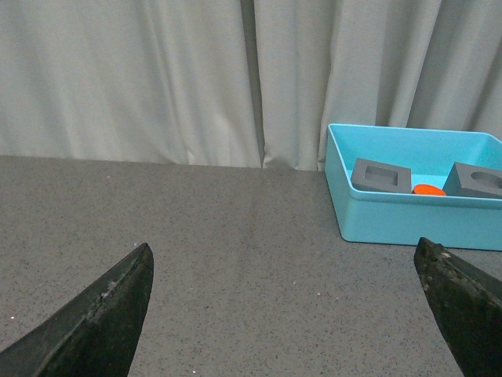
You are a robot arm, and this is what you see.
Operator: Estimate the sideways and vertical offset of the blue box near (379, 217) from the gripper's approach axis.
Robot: right: 177 millimetres and down: 191 millimetres
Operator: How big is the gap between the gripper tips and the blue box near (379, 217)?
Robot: 394 millimetres
